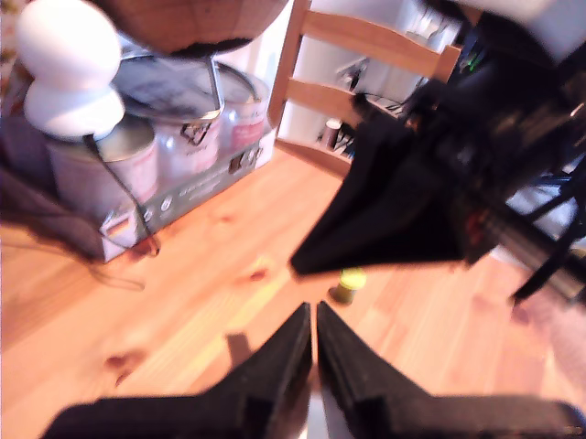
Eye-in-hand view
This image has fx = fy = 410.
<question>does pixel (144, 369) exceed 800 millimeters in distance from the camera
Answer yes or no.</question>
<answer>No.</answer>
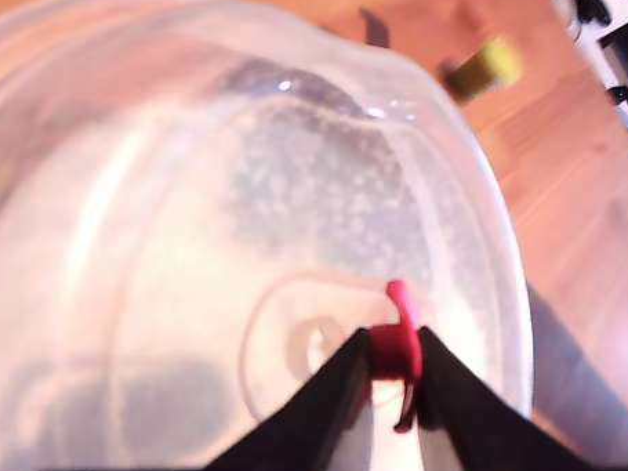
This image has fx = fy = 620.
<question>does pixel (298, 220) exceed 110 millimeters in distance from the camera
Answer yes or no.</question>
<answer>Yes.</answer>
